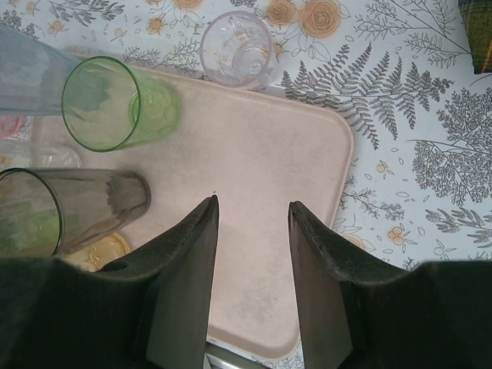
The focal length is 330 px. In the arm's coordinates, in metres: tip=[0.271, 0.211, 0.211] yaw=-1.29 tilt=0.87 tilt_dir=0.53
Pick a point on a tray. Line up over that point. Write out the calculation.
Tray: at (258, 150)
Spot straight below the gripper: (309, 176)
Error right in the image: about -0.054 m
Error up in the image: about 0.026 m
Image right, in the arm's axes = (cos(yaw), sin(yaw)) = (cos(-1.29), sin(-1.29)) = (0.277, -0.961)
Image up, in the arm's axes = (-sin(yaw), cos(yaw)) = (0.961, 0.277)
Move = error right * image right + error up * image up = -0.054 * (0.277, -0.961) + 0.026 * (0.961, 0.277) = (0.010, 0.059) m
Goal = tip + move = (0.271, 0.211) + (0.010, 0.059) = (0.281, 0.270) m
Distance to move = sqrt(0.010^2 + 0.059^2) = 0.060 m
Lined up before the move (within 0.02 m)? 0.060 >= 0.02, so no
